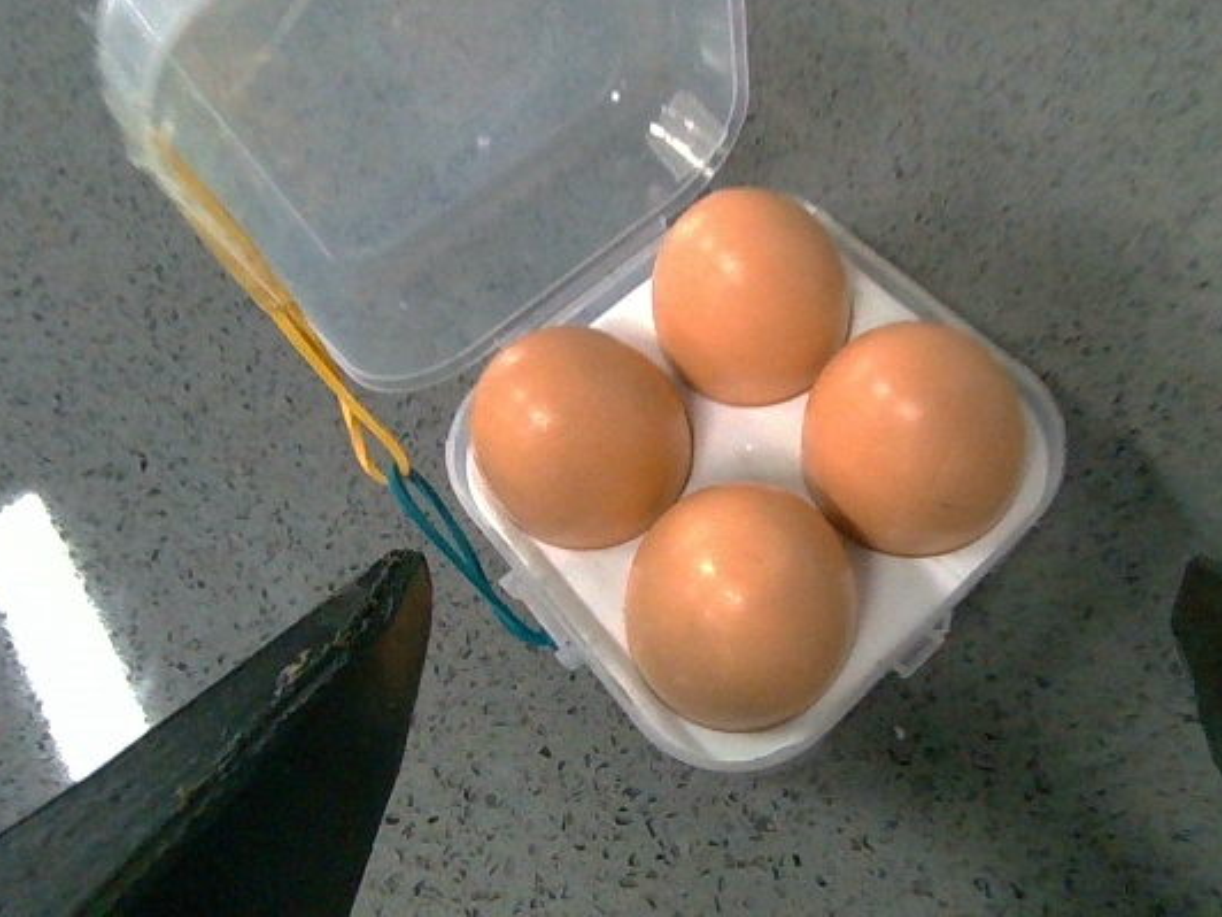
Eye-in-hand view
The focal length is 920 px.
Q: Does a 7 centimetres opening suffice to grasp the egg @ column 740, row 594 across its width?
A: Yes
